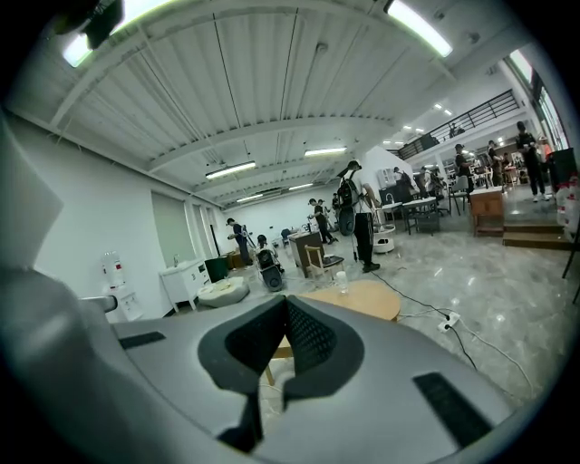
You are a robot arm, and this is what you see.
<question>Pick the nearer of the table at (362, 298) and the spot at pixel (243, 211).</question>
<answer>table at (362, 298)</answer>
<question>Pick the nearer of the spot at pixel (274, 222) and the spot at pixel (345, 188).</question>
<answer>spot at pixel (345, 188)</answer>
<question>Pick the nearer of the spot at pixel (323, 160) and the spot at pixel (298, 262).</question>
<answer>spot at pixel (298, 262)</answer>
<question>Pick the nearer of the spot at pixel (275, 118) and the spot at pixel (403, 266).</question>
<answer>spot at pixel (403, 266)</answer>
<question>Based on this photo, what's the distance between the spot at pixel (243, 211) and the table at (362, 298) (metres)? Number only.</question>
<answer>4.66</answer>
